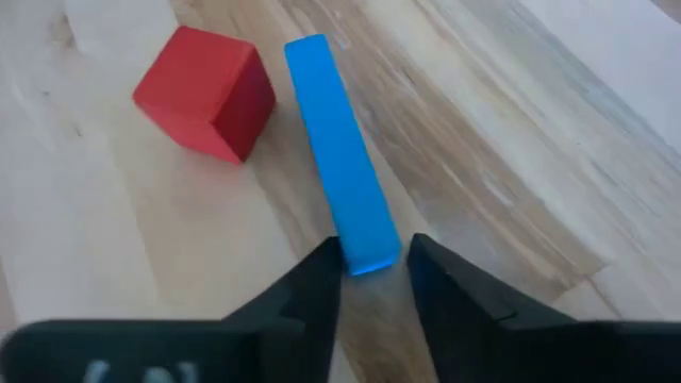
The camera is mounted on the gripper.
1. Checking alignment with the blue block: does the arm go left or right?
Left for the blue block.
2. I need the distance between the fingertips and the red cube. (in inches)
Estimated at 2.7in.
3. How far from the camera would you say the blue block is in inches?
About 3.3in.
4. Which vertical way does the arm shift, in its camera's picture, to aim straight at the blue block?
Move the hand up.
